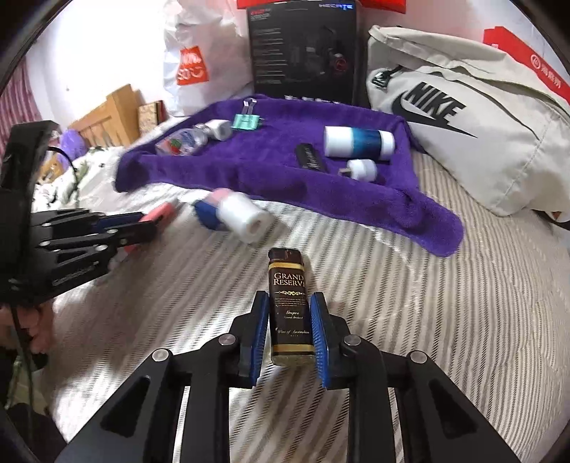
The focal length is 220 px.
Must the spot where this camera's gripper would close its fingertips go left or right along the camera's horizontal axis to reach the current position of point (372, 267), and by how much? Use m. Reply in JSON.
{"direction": "right", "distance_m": 0.058}

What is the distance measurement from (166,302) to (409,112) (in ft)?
1.157

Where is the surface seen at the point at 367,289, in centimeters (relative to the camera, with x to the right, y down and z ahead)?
(5.2, 3.2, 13.8)

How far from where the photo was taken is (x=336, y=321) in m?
0.091

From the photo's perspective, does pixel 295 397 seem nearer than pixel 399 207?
Yes

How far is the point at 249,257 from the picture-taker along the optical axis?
0.523 feet

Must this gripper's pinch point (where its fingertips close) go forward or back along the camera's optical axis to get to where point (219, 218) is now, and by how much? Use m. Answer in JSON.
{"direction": "forward", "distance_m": 0.035}

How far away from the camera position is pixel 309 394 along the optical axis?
3.86 inches

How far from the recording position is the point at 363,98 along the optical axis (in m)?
0.332

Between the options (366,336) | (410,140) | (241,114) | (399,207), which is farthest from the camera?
(241,114)

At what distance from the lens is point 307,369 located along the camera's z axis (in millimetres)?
107

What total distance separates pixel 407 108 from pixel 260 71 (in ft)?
0.955

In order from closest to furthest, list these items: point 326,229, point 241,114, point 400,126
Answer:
point 326,229
point 400,126
point 241,114

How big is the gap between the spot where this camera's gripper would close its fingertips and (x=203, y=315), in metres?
0.059

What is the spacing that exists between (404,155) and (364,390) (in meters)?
0.207

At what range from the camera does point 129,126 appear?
633 millimetres

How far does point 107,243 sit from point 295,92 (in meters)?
0.402

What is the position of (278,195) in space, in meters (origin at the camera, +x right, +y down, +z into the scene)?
(-0.009, -0.040, 0.183)

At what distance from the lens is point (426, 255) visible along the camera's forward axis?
150 millimetres

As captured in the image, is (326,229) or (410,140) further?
(410,140)

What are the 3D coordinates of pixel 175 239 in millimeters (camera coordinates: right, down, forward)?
(-100, -2, 175)

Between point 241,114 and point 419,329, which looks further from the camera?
point 241,114

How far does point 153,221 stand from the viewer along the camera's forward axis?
0.173m

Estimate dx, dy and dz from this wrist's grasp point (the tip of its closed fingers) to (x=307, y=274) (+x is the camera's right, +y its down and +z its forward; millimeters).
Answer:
(11, -14, 19)

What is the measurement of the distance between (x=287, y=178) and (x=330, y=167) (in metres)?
0.077

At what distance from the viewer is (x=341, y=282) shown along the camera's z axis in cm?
14.3

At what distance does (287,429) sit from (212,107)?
44.8 cm
